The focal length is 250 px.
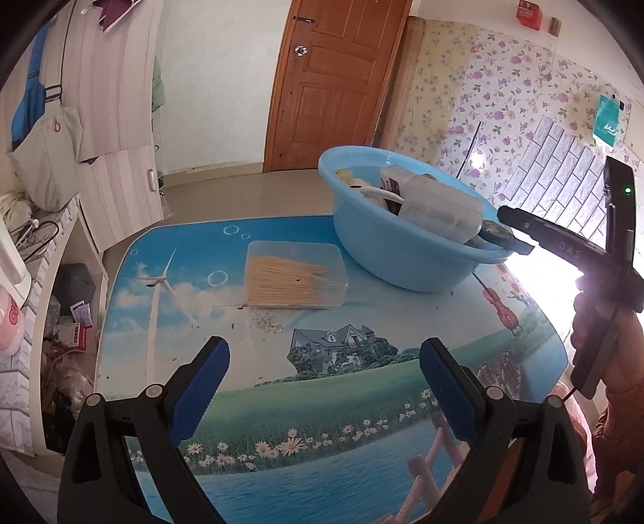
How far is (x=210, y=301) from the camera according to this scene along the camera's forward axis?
20.5 cm

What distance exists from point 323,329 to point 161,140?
150.6 cm

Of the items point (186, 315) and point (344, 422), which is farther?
point (186, 315)

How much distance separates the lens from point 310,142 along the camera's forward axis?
5.231ft

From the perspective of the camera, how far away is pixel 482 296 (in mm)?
284

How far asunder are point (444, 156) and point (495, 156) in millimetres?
381

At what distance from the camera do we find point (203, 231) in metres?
0.27

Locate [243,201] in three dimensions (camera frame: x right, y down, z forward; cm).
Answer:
(-45.0, -38.6, 130.7)

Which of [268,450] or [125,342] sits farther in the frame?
[125,342]

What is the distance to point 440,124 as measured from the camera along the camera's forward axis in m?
1.32

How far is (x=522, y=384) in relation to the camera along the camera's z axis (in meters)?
0.19

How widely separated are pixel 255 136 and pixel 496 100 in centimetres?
152.5

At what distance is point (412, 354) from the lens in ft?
0.67

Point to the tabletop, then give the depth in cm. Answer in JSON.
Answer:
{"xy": [322, 363], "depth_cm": 18.5}

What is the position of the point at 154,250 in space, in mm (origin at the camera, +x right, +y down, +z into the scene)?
(-193, -23, 235)

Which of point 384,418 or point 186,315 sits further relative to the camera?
point 186,315

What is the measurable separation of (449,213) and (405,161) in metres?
0.24

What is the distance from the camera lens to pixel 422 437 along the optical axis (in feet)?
0.48
